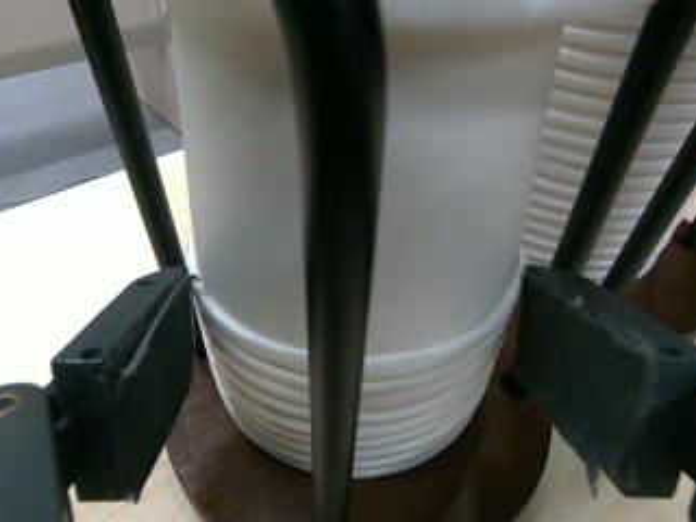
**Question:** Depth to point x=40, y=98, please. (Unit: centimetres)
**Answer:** 181.2 centimetres

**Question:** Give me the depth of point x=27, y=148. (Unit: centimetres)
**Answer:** 153.7 centimetres

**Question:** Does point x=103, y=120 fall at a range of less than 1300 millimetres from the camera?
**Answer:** No

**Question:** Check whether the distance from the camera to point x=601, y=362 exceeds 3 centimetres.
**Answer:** Yes

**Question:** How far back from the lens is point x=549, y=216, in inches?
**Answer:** 5.3 inches

